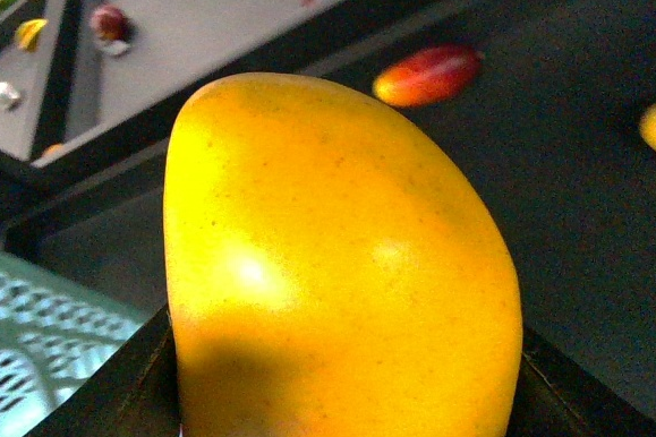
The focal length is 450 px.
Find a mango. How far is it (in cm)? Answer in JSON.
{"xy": [340, 267], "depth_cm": 6.3}
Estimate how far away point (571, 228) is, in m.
0.429
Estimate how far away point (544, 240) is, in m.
0.437
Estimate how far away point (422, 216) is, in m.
0.066
